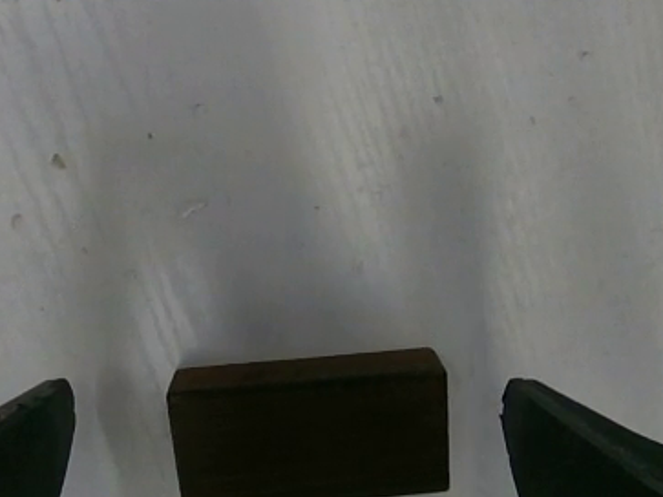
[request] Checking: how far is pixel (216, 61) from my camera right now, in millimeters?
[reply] 143 mm.
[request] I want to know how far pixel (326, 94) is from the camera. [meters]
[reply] 0.148 m.
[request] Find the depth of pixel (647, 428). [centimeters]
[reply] 17.1 cm.
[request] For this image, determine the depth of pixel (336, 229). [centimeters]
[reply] 15.5 cm.
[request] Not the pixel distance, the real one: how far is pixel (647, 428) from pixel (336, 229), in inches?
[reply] 3.5 in.
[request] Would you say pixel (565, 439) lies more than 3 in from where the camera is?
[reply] Yes.
